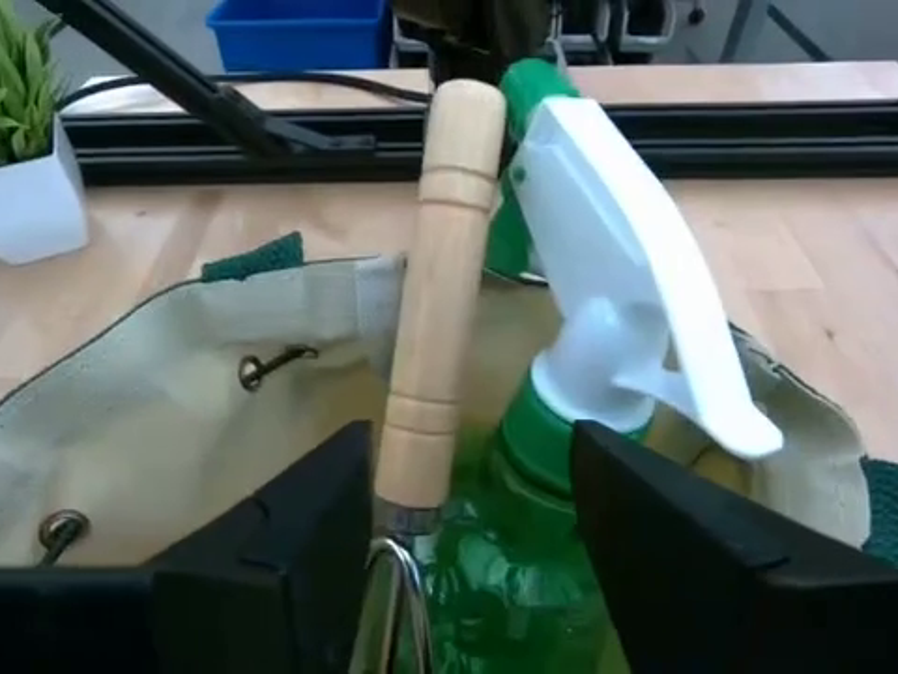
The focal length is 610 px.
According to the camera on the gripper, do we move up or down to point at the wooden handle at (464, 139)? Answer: Up.
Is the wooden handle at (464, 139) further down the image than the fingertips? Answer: No.
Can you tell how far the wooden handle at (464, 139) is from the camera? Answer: 13.4 centimetres.
